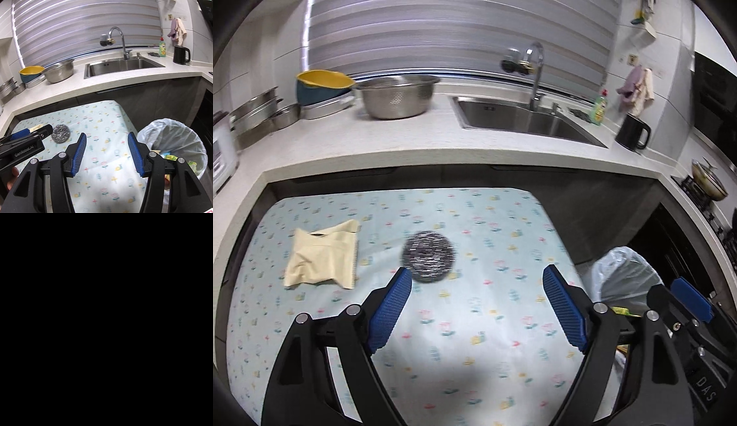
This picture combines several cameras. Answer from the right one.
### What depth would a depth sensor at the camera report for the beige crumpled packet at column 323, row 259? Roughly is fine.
About 220 mm

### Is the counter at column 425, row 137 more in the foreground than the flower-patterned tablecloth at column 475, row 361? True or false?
False

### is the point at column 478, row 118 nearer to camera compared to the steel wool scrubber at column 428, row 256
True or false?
False

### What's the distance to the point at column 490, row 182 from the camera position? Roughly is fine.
About 510 mm

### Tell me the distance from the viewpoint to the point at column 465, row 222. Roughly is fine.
About 356 mm

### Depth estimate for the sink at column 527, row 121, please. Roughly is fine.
About 869 mm

